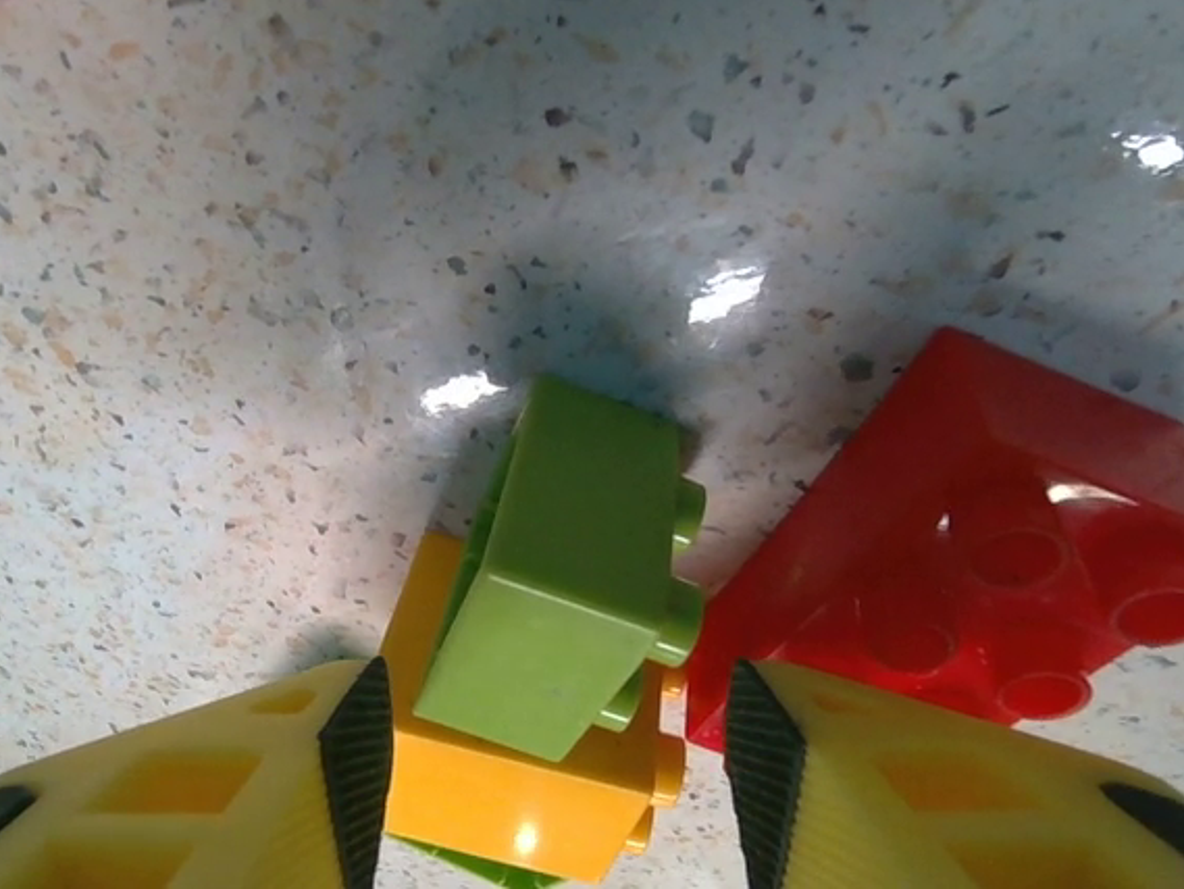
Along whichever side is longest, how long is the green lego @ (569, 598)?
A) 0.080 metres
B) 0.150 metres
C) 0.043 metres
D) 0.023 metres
C

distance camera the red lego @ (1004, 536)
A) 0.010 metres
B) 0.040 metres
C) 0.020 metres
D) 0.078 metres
D

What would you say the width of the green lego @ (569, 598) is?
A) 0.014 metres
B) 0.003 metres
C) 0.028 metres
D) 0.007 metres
C

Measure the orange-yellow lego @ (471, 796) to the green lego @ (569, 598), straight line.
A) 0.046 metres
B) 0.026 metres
A

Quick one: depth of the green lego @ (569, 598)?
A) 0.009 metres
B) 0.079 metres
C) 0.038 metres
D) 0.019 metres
B

